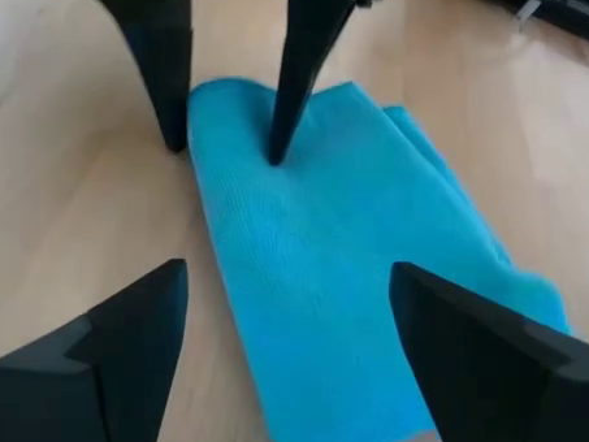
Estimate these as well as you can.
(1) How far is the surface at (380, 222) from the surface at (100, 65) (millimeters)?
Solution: 155 millimeters
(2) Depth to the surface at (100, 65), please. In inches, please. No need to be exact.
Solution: 8 inches
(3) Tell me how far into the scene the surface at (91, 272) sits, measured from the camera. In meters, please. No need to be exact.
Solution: 0.14 meters
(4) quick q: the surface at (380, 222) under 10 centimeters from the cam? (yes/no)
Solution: no
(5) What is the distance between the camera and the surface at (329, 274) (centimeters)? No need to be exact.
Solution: 16 centimeters
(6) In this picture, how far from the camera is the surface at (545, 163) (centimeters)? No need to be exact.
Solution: 30 centimeters
